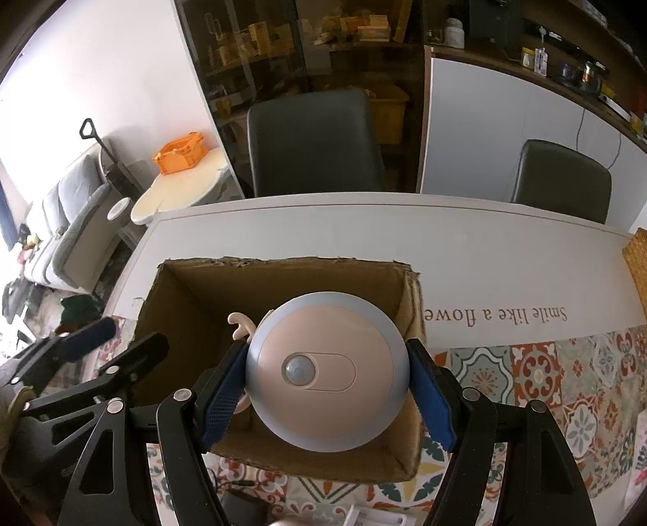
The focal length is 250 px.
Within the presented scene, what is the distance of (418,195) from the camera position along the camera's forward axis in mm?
453

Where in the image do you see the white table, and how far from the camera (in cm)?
(488, 258), 34.8 cm

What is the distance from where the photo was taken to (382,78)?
0.763 metres

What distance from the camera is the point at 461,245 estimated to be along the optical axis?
0.370 m

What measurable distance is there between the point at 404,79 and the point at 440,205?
2.244ft

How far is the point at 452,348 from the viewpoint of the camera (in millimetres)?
276

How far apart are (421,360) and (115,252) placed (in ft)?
7.743

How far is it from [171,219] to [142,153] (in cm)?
142.7

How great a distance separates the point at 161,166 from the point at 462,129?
153.2 centimetres

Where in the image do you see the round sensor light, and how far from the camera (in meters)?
(323, 373), 0.087 meters

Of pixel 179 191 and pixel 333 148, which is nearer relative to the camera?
pixel 333 148

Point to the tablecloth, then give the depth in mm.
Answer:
[488,283], 322 mm

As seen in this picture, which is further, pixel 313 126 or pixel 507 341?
pixel 313 126

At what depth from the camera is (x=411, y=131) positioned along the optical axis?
0.917 meters

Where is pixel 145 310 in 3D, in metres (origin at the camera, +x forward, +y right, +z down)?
(0.188, -0.163, 0.041)

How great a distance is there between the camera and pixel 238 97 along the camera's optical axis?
845mm

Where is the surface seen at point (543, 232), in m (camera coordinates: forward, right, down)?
(0.362, 0.436, -0.070)

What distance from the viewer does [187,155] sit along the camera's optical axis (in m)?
1.166

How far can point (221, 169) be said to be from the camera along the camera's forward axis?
113.9 cm

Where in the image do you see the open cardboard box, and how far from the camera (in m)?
(199, 291), 0.242 m

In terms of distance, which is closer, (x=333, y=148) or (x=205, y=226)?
(x=205, y=226)
